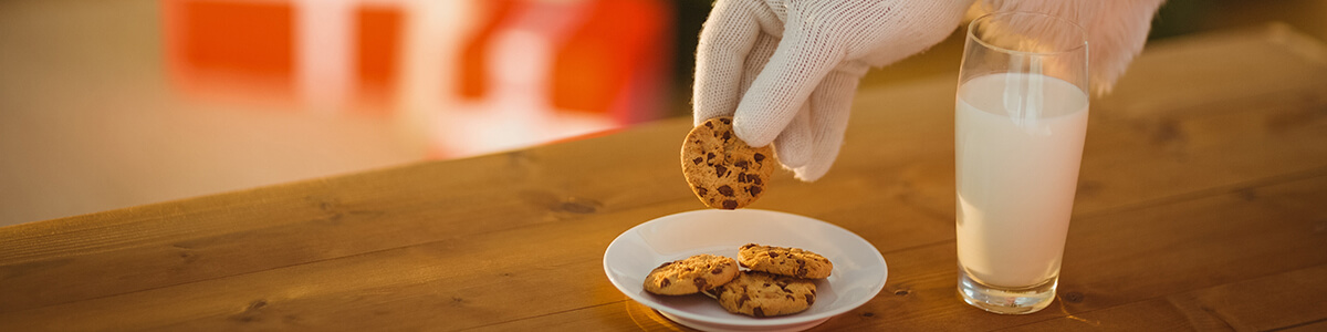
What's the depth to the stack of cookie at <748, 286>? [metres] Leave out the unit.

0.846

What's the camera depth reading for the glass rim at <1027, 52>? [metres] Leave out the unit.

0.819

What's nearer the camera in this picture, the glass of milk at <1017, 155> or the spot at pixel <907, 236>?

glass of milk at <1017, 155>

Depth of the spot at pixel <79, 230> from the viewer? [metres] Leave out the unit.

0.959

